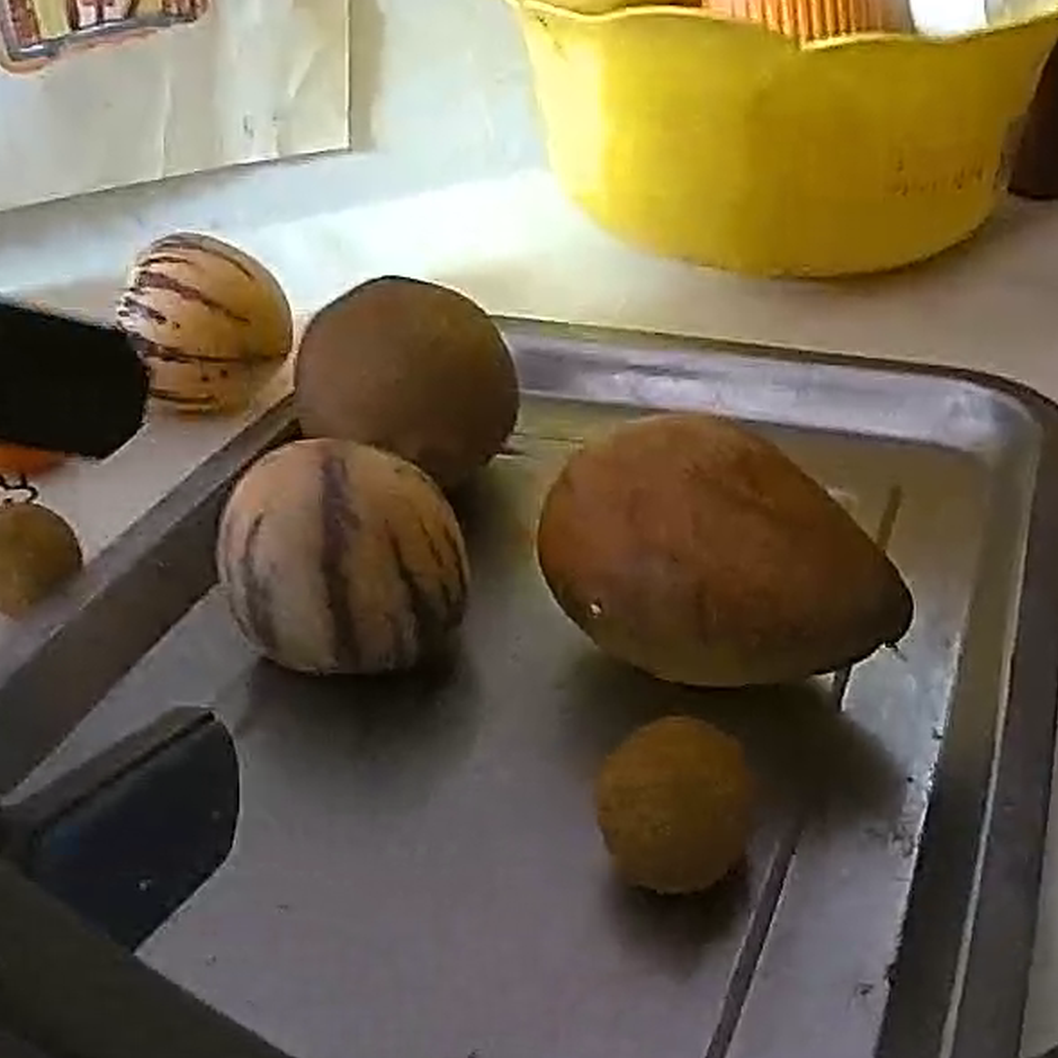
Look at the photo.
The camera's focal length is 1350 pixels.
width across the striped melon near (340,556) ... 5.0cm.
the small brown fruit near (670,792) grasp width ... 2.5cm.
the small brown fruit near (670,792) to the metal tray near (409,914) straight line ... 4.9cm.
